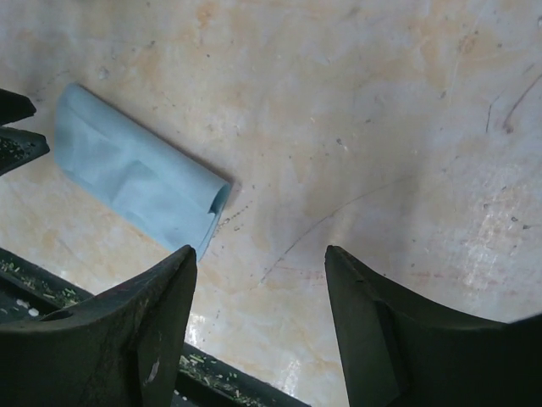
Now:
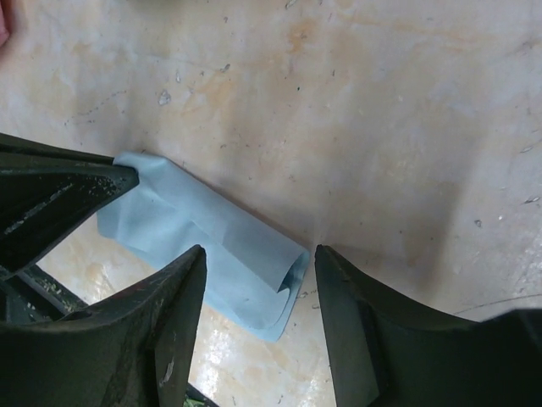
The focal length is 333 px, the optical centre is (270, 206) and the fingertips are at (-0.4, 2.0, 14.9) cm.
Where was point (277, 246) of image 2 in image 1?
[206, 179]
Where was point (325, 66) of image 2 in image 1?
[226, 36]
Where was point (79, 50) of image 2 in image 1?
[22, 37]
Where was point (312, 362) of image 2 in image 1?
[239, 275]
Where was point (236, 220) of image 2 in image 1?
[175, 160]
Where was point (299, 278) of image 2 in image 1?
[221, 206]
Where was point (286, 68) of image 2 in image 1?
[198, 40]
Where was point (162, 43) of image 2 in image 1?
[98, 27]
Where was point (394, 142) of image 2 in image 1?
[278, 90]
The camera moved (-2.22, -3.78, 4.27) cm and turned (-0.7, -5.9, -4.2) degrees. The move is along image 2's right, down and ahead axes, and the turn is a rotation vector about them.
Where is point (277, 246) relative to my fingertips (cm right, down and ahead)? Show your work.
In image 1: (206, 179)
Lens distortion: small
Corrected for the turn = (206, 179) rotated by (0.7, 5.9, 4.2) degrees = (243, 172)
Shift in y = 172 - 246 = -74 px
Pixels from centre = 172 - 206 = -34 px
Depth = (focal length × move down - pixels from centre × move ahead) / shift = (333 × (-3.78) - (-34) × 4.27) / (-74) = (-1258.74 - (-145.18)) / (-74) = -1113.56 / (-74) = 15.0 cm
Right of the camera = (x - centre x) × depth / focal length = (277 - 270) × 15.0 / 333 = 0.3 cm
Down from the camera = (y - centre y) × depth / focal length = (246 - 206) × 15.0 / 333 = 1.8 cm
From the fingertips = (right, down, depth) - fingertips = (0.3, 1.8, 15.0) - (-0.4, 2.0, 14.9) = (0.7, -0.2, 0.1) cm
Between the fingers? yes
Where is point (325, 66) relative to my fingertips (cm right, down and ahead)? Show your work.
In image 1: (226, 36)
Lens distortion: small
Corrected for the turn = (226, 36) rotated by (0.7, 5.9, 4.2) degrees = (273, 30)
Shift in x = 273 - 325 = -52 px
Pixels from centre = 273 - 270 = 3 px
Depth = (focal length × move right - pixels from centre × move ahead) / shift = (333 × (-2.22) - 3 × 4.27) / (-52) = (-739.26 - 12.81) / (-52) = -752.07 / (-52) = 14.5 cm
Right of the camera = (x - centre x) × depth / focal length = (325 - 270) × 14.5 / 333 = 2.4 cm
Down from the camera = (y - centre y) × depth / focal length = (66 - 206) × 14.5 / 333 = -6.1 cm
From the fingertips = (right, down, depth) - fingertips = (2.4, -6.1, 14.5) - (-0.4, 2.0, 14.9) = (2.8, -8.1, -0.4) cm
Between the fingers? no
